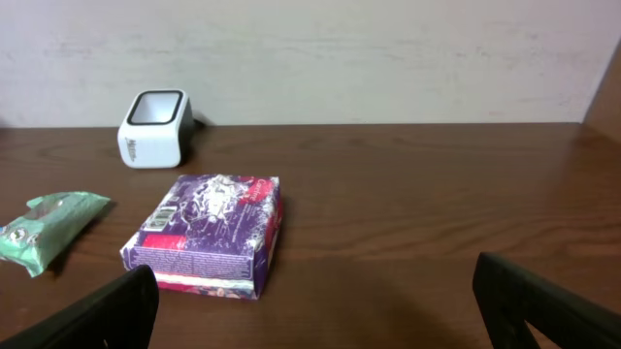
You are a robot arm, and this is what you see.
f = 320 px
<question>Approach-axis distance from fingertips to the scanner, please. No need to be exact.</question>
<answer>36cm</answer>
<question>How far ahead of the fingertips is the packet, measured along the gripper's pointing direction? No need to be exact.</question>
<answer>18cm</answer>
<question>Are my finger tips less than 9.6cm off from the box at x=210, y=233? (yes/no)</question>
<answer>no</answer>
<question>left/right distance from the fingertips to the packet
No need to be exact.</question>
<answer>25cm to the left</answer>
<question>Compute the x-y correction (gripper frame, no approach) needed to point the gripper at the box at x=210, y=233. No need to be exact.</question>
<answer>8cm to the left / 9cm down</answer>
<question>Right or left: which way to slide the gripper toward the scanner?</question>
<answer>left</answer>
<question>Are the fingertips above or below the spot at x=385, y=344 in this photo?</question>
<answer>above</answer>
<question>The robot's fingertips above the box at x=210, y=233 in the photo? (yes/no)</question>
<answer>no</answer>
